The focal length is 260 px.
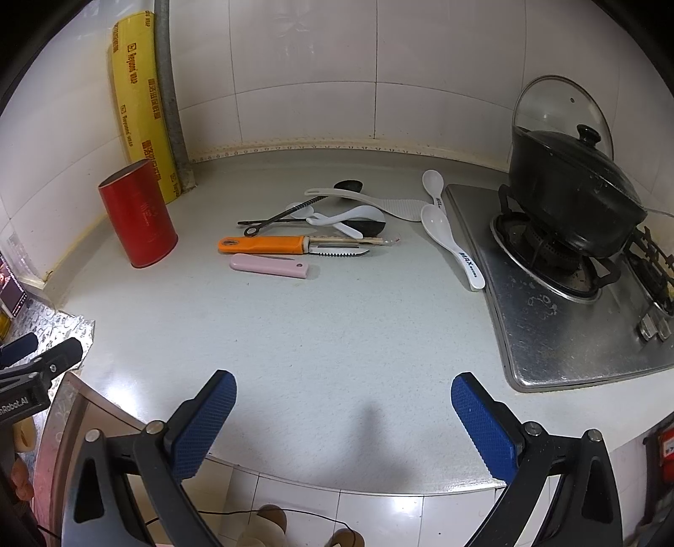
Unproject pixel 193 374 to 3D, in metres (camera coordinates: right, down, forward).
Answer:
(-0.139, 0.076, 0.210)

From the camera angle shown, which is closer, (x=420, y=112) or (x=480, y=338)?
(x=480, y=338)

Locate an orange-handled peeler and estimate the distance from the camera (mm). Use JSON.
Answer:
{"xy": [269, 245], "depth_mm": 300}

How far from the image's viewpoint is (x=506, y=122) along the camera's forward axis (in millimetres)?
362

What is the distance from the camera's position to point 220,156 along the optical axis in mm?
486

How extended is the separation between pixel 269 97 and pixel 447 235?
1.433 ft

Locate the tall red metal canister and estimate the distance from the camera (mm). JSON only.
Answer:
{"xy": [138, 214], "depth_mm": 240}

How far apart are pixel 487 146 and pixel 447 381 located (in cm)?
50.5

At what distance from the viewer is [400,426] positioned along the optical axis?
0.17m

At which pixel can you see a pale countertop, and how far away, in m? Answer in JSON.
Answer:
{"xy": [337, 328], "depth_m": 0.236}

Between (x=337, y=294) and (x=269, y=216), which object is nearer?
(x=337, y=294)

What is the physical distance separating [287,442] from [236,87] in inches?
23.61

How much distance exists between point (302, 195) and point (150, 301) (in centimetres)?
29.1

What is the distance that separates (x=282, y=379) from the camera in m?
0.20

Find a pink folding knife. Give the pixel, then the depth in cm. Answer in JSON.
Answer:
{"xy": [269, 266], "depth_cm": 28.1}

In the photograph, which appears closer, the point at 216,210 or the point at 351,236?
the point at 351,236

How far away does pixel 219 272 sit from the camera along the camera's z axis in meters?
0.30

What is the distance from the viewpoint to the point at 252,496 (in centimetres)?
64.8

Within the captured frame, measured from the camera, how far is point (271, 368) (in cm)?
20.8

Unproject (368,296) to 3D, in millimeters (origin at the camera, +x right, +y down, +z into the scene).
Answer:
(29, 2, 260)

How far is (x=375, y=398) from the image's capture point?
0.19m
